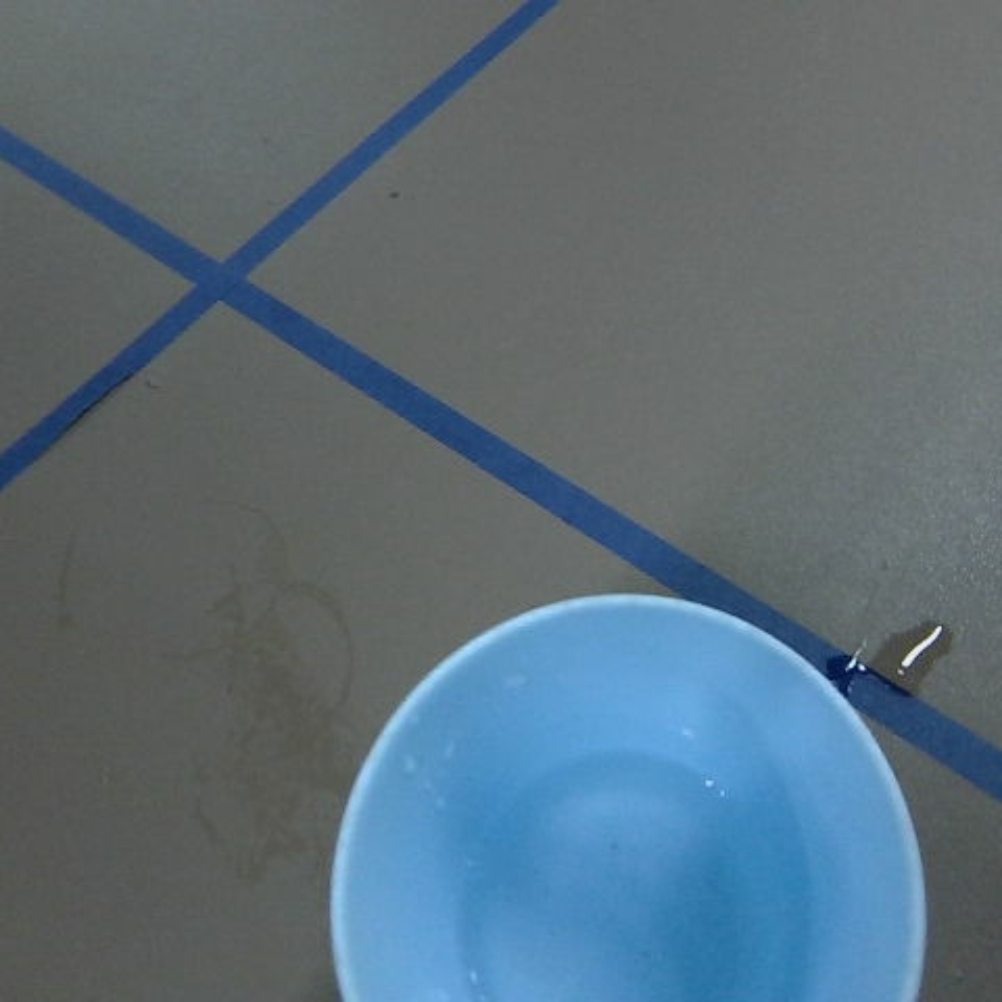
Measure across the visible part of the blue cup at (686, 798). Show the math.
Real span ≈ 7.6 cm
Opposite edges: (351, 798), (902, 798)
Apparent span = 902 - 351 = 551 px
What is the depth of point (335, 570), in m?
0.24
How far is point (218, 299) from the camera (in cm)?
28.9
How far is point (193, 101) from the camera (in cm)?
33.3
